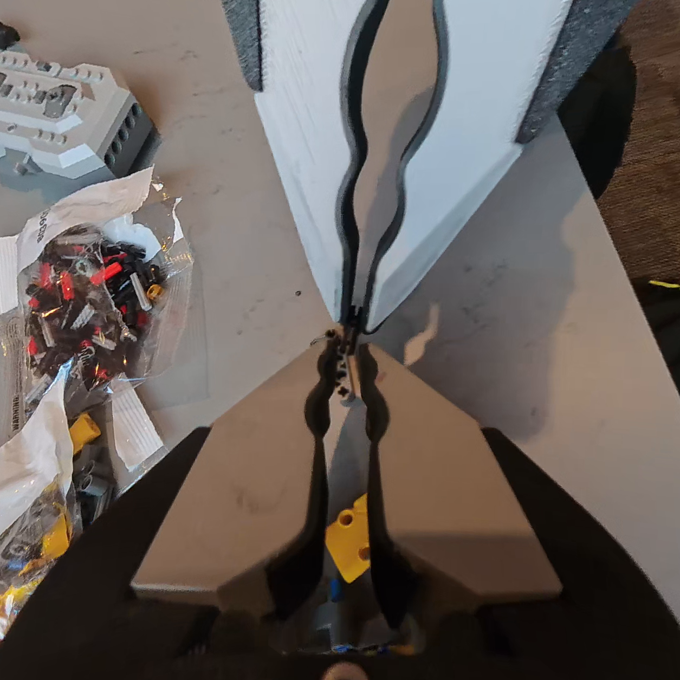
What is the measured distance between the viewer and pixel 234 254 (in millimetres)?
234

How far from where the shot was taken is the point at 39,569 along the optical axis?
0.172 metres

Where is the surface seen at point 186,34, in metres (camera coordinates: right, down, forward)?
(-0.096, -0.188, 0.300)

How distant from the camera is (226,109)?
0.271 meters

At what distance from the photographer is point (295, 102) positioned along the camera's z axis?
0.107 metres

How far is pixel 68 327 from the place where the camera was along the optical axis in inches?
8.80

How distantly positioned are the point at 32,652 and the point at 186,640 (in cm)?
1.9

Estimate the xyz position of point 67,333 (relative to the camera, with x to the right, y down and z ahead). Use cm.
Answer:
(-13.5, -0.1, 22.2)

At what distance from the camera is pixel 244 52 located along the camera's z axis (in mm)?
105

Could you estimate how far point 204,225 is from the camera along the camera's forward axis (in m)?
0.244

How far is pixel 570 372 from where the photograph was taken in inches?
7.09

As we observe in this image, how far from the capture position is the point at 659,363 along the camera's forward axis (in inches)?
6.87

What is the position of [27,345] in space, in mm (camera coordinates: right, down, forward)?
(-159, 5, 229)
